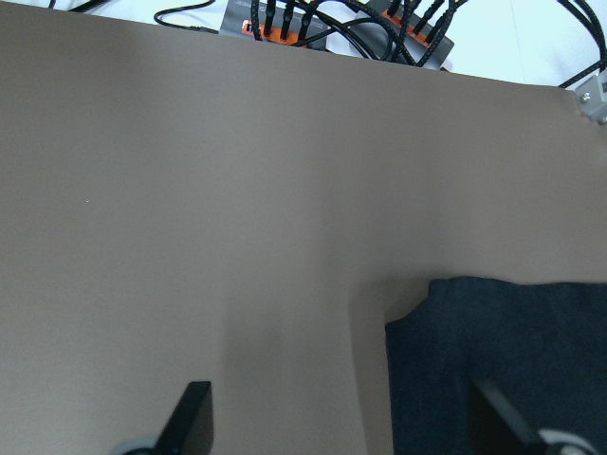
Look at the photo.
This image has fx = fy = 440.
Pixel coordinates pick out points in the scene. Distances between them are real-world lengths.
Prompt: Say how far point x=342, y=115 is from point x=205, y=197.
Response: 117 millimeters

Prompt: what is distance of point x=574, y=323 to the camera
Response: 300 millimeters

Prompt: How far back from the lens is point x=205, y=197?
Response: 276 millimeters

Prompt: Which is closer: point x=153, y=347, point x=225, y=98?
Response: Point x=153, y=347

Prompt: How far back from the lens is point x=351, y=171?
Response: 305 millimeters

Prompt: Checking: how far is point x=342, y=115 from my camera right now?
Response: 318 millimeters

